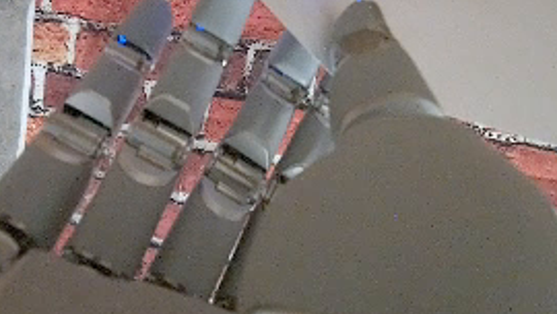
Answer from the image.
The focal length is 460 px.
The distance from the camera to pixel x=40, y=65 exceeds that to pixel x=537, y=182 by 11.8 centimetres.
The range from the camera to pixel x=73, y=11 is 65.2 centimetres.
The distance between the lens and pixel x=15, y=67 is 63.5 centimetres.
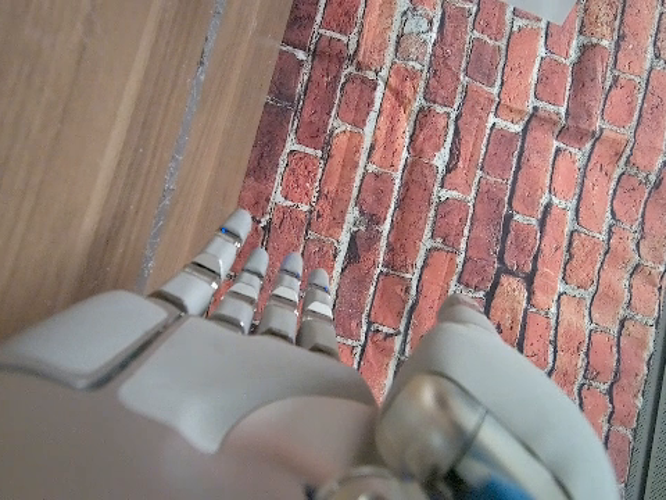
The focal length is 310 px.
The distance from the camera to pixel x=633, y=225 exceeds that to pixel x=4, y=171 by 50.4 centimetres.
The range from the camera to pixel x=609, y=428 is 57.0 centimetres.
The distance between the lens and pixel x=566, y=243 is 59.1 centimetres.
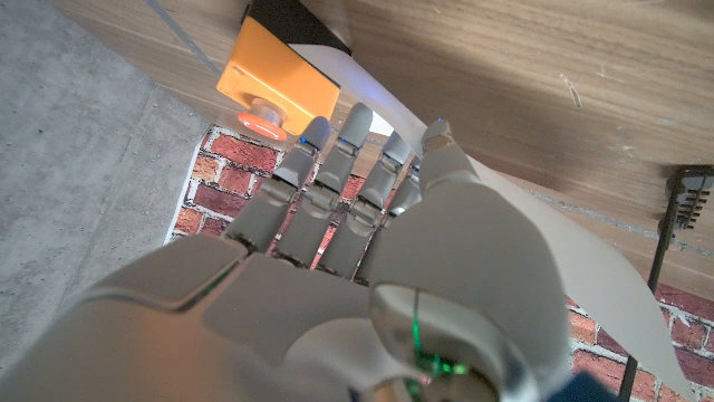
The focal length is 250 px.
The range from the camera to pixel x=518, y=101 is 19.9 centimetres.
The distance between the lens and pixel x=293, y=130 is 23.9 centimetres.
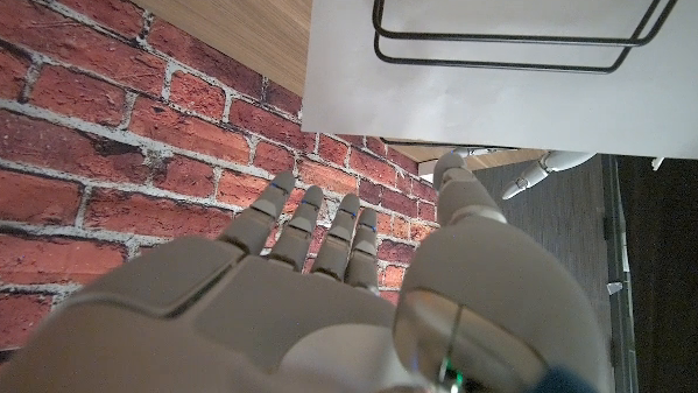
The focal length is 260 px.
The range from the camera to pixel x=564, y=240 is 131.9 centimetres.
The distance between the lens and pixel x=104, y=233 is 36.1 centimetres.
